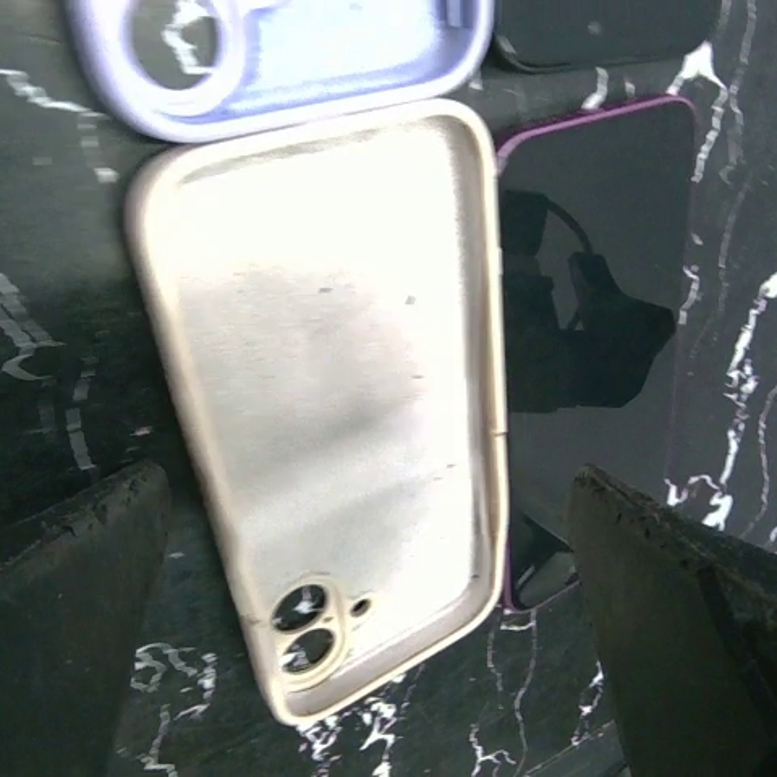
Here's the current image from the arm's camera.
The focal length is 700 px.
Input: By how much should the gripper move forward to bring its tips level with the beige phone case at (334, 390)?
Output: 0.023 meters forward.
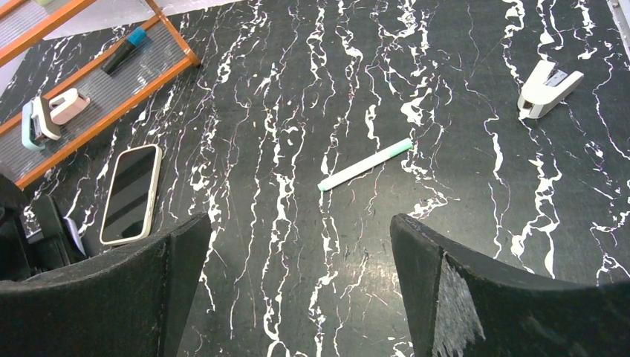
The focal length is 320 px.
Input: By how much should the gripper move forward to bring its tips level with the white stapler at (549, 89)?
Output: 0.209 meters forward.
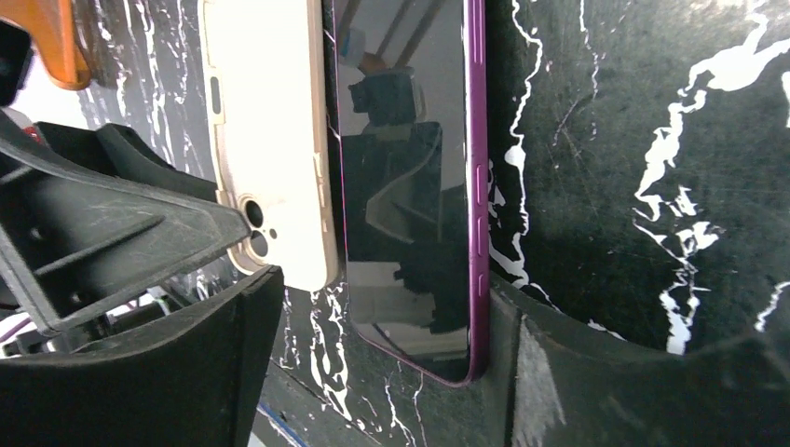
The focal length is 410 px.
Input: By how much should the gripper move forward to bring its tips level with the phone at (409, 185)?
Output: 0.015 meters forward.
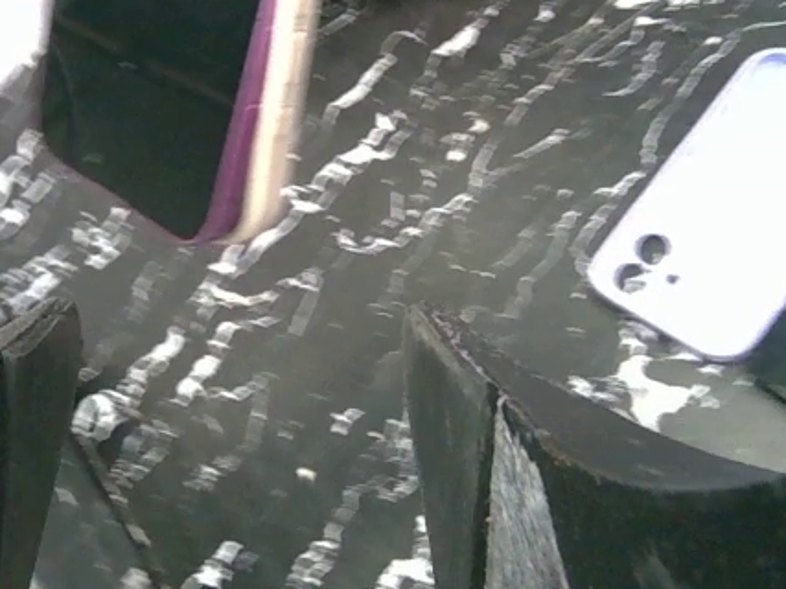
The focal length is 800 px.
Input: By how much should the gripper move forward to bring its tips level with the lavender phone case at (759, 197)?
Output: 0.158 meters forward.
